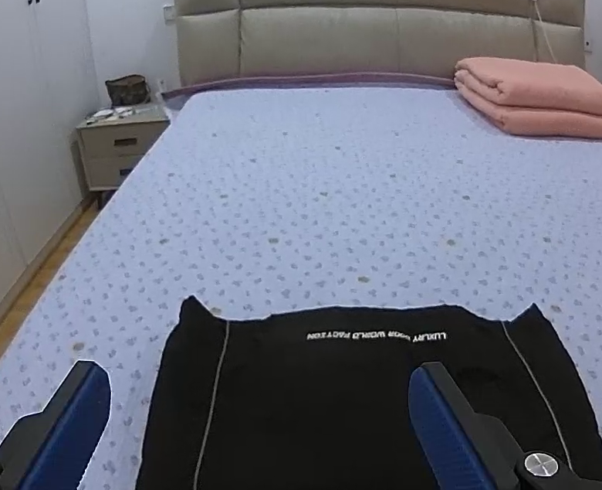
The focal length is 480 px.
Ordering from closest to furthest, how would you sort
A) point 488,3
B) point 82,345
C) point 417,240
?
point 82,345
point 417,240
point 488,3

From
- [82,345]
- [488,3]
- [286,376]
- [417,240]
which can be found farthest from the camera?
[488,3]

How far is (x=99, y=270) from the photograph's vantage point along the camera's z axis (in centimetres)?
87.5

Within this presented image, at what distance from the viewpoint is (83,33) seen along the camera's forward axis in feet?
6.558

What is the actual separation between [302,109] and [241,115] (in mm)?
220

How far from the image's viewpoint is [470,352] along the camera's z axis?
0.571 metres

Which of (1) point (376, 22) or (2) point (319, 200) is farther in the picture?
(1) point (376, 22)

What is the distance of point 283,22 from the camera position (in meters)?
1.856

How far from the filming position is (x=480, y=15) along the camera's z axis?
1815 millimetres

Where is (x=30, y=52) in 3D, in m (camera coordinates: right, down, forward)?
(-1.092, -0.786, 1.604)

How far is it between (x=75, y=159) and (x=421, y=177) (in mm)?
1621

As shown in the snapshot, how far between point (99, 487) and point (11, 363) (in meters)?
0.303

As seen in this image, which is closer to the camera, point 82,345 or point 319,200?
point 82,345

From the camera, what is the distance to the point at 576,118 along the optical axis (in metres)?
1.441

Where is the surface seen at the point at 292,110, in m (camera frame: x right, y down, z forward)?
(-0.028, -0.478, 1.661)

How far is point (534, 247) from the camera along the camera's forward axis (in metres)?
0.912

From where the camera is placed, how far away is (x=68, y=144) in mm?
1970

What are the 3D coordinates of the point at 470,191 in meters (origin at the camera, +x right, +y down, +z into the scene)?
(0.419, -0.130, 1.121)

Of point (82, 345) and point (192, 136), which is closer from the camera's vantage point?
point (82, 345)

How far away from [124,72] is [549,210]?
6.728 feet

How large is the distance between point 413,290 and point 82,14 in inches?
82.43

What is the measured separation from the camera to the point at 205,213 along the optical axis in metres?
1.046

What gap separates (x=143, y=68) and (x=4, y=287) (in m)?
1.287
